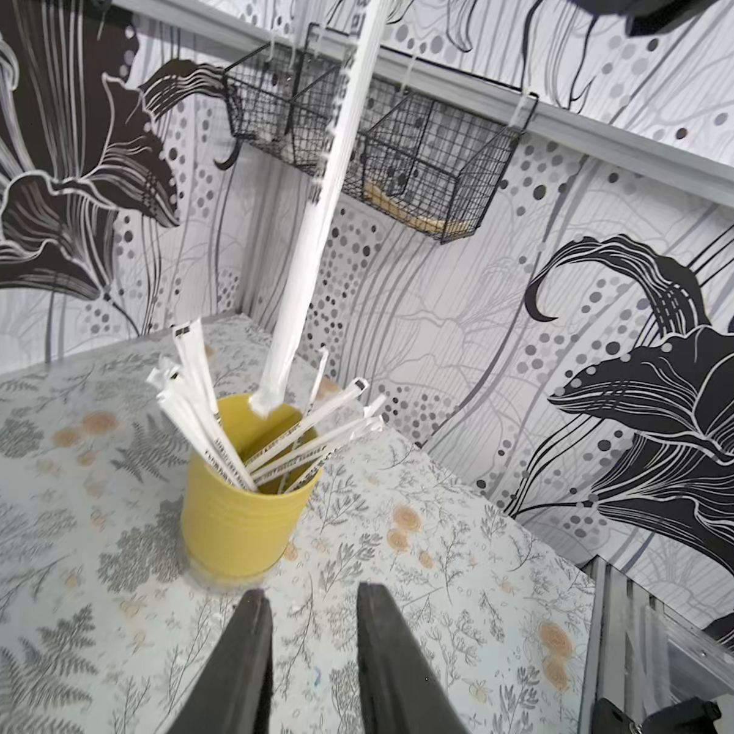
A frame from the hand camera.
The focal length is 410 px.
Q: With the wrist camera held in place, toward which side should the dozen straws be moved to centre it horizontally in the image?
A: right
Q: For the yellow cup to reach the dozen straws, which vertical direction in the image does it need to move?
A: up
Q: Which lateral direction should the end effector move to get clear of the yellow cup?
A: right
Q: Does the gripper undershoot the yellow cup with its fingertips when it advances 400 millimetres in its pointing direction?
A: no
